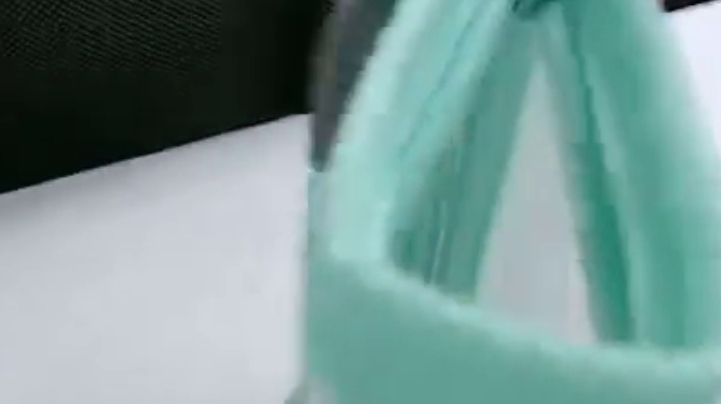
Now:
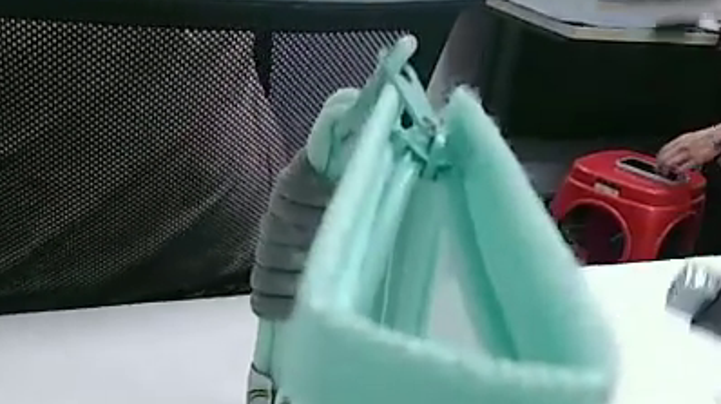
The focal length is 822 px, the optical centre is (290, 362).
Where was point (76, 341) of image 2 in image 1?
[39, 220]
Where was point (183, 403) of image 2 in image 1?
[160, 268]
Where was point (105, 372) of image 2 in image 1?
[75, 248]
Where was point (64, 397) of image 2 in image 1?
[36, 283]
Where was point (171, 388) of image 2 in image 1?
[145, 255]
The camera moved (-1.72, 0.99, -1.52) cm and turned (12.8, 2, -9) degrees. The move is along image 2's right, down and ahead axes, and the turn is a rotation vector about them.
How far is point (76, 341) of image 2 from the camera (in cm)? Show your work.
In image 1: (39, 220)
Lens distortion: small
Without the rotation = (39, 220) rotated by (-12.8, -2, 9) degrees = (23, 364)
Parallax in x = 23 - 76 = -53 px
Pixels from centre = 23 - 290 = -267 px
Depth = (focal length * move right - pixels from centre * move ahead) / parallax = (822 * (-1.72) - (-267) * (-1.52)) / (-53) = (-1413.84 - 405.84) / (-53) = -1819.68 / (-53) = 34.3 cm
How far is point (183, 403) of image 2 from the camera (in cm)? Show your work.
In image 1: (160, 268)
Lens distortion: small
Without the rotation = (160, 268) rotated by (-12.8, -2, 9) degrees = (133, 430)
Parallax in x = 133 - 183 = -50 px
Pixels from centre = 133 - 290 = -157 px
Depth = (focal length * move right - pixels from centre * move ahead) / parallax = (822 * (-1.72) - (-157) * (-1.52)) / (-50) = (-1413.84 - 238.64) / (-50) = -1652.48 / (-50) = 33.0 cm
